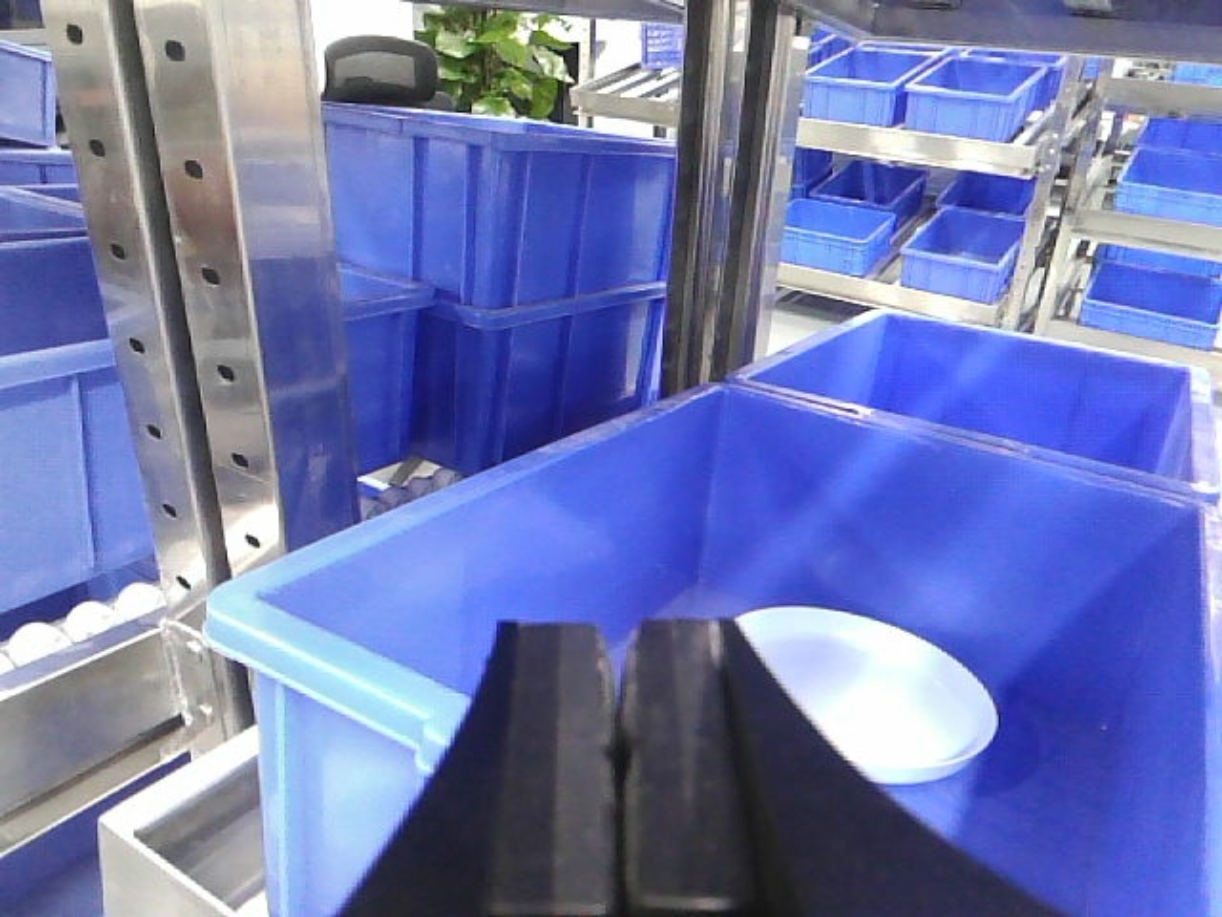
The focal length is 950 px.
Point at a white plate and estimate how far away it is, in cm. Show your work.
Location: (883, 703)
Edges: (800, 606), (961, 767)
Span in the image = sqrt((961 - 800)^2 + (767 - 606)^2) = 228 px
True span ≈ 14.5 cm
Depth = focal length * true span / span in the image = 950 * 14.5 / 228 = 60.4 cm
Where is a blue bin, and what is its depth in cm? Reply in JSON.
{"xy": [440, 688], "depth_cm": 31.7}
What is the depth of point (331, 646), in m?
0.333
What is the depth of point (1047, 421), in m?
1.006
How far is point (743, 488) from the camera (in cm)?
72.3
